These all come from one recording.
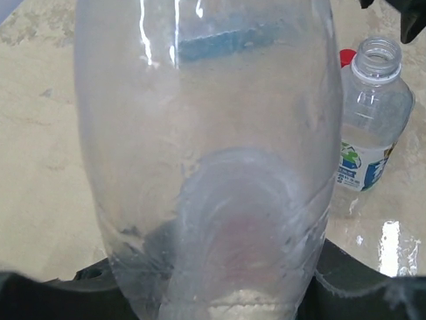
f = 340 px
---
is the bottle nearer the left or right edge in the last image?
Right.
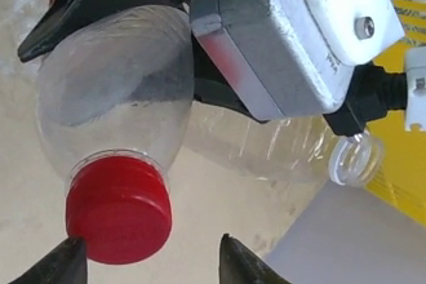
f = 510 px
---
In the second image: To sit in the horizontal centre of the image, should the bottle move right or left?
Right.
